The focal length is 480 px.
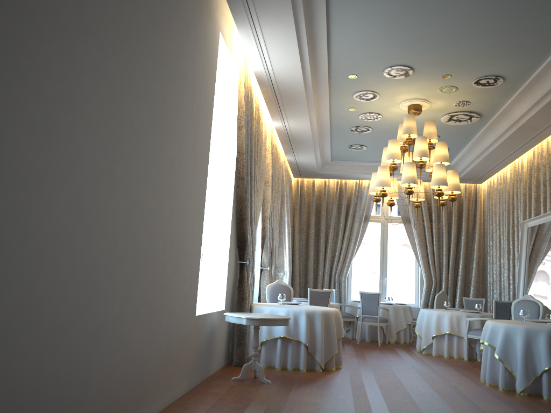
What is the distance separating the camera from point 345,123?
9.33m

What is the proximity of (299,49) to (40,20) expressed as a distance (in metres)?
4.14

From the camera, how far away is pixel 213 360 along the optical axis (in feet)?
19.6

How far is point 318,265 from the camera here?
41.6 feet

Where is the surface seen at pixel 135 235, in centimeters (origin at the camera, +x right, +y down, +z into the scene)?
(-103, 22, 351)

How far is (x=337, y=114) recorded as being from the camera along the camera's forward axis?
8842 millimetres

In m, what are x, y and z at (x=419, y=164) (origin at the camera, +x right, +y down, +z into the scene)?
(2.25, -0.66, 7.46)

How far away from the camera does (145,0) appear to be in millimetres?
3512

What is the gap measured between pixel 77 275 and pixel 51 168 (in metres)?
0.66

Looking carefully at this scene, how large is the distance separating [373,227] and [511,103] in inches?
474

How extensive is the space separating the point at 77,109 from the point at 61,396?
159 cm

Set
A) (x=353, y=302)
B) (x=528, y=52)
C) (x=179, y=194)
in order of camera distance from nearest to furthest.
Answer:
(x=179, y=194) → (x=528, y=52) → (x=353, y=302)

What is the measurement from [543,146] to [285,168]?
5.38 metres

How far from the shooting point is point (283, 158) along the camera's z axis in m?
11.4

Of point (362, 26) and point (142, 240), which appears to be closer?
point (142, 240)

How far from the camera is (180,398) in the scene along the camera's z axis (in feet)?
15.3

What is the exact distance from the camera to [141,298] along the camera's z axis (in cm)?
366

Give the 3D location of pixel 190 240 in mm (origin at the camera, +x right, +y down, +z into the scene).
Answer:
(-858, 346, 4830)

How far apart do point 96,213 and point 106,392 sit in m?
1.20

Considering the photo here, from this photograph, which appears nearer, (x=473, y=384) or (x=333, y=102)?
(x=473, y=384)

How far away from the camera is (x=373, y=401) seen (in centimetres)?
501

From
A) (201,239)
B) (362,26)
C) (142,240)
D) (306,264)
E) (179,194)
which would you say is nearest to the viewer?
(142,240)

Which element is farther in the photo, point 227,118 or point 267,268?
point 267,268
